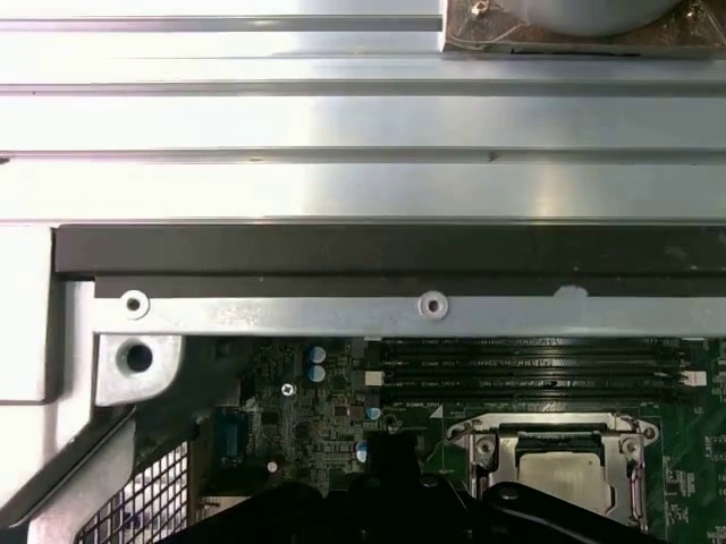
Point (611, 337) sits 75 millimetres from the camera.
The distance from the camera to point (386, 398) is 217 millimetres.
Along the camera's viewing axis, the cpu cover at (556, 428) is 215 millimetres out.
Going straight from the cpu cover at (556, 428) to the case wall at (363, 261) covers 185 millimetres.
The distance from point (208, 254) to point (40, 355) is 32 millimetres.
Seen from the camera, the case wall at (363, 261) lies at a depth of 74 millimetres.
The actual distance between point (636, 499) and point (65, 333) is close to 243 millimetres.
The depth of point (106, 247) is 75 millimetres.
